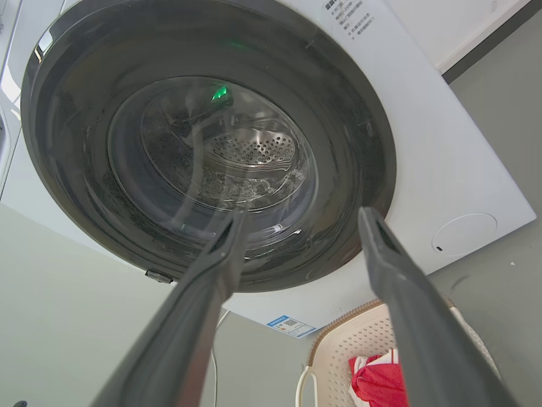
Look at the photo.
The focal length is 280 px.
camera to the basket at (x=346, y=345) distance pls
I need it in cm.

Around 56.2 centimeters.

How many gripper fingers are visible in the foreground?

Two

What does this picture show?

A tilted view of a white front-loading washing machine with a dark round door, a light-coloured basket holding red and white fabric beside it, and two grey gripper fingers in the foreground.

